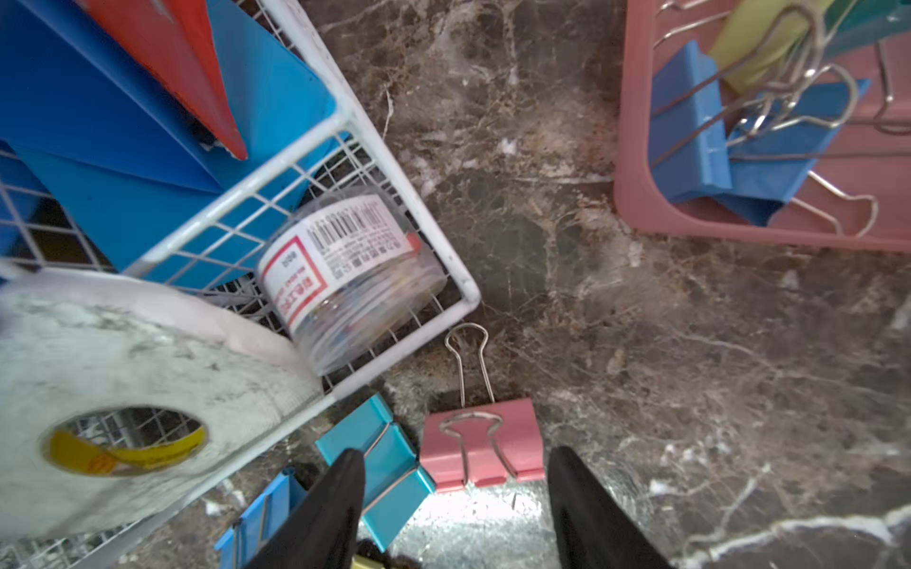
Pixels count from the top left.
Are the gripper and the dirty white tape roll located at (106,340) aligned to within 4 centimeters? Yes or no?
no
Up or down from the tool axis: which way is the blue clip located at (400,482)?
down
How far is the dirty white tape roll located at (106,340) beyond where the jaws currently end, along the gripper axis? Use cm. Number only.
0.6
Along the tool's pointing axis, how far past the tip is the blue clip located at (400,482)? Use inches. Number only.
1.2
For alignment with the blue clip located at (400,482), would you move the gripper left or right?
left
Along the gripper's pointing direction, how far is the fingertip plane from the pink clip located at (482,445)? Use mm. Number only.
29
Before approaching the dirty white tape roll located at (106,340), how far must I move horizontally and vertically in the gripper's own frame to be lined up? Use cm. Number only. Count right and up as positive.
(-9.3, 3.8)
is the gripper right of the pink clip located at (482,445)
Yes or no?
no
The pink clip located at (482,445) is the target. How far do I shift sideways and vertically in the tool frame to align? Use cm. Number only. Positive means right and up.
(1.2, -2.8)
